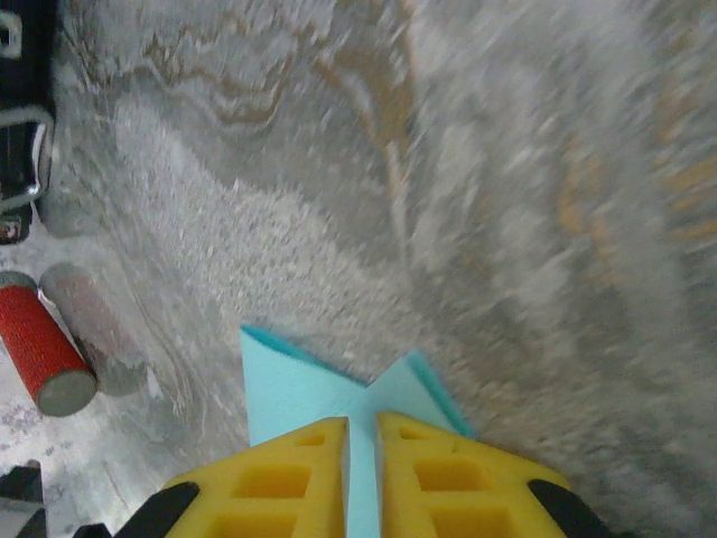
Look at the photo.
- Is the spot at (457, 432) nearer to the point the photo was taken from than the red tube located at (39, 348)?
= yes
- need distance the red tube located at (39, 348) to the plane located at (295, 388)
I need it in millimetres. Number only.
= 317
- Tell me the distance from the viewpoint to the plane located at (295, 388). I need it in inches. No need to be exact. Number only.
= 5
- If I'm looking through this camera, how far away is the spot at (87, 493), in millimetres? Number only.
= 493
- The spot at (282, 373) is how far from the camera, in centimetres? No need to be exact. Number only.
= 12
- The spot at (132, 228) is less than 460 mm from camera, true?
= yes
